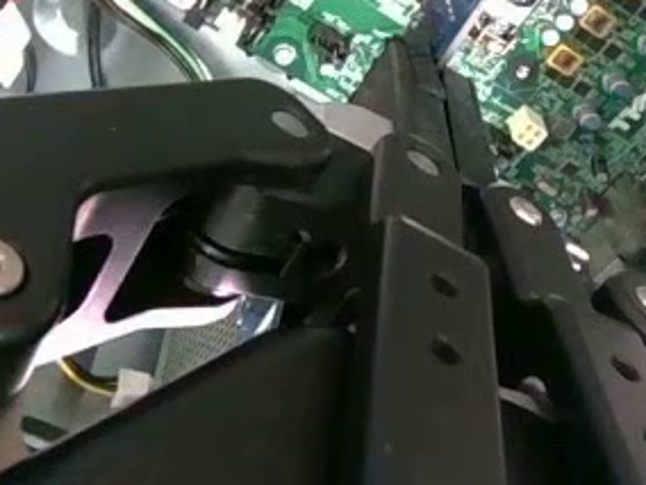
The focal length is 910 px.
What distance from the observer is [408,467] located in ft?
0.237

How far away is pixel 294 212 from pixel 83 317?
0.092ft

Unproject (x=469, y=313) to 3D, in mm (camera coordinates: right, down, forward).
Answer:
(15, 7, 94)

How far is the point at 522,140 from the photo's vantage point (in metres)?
0.344

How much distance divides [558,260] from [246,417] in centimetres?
5.6

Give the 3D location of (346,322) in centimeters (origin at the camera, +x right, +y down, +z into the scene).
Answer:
(0.3, 0.9, 10.1)

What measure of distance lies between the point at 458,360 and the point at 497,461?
1.2cm

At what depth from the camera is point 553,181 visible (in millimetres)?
357

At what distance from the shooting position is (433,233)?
104 mm

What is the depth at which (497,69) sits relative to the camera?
32.8 cm

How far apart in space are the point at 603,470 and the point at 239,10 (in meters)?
0.251

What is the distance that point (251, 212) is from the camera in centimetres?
11.0

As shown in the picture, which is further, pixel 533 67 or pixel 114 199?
pixel 533 67

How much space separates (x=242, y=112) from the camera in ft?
0.372

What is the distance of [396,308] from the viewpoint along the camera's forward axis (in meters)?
0.089

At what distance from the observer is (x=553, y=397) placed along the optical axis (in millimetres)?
98

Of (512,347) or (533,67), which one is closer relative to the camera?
(512,347)

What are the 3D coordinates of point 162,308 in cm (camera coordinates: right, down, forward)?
(-1.9, 0.8, 11.0)

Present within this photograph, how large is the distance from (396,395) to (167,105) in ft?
0.158

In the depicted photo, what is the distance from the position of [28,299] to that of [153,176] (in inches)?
0.97
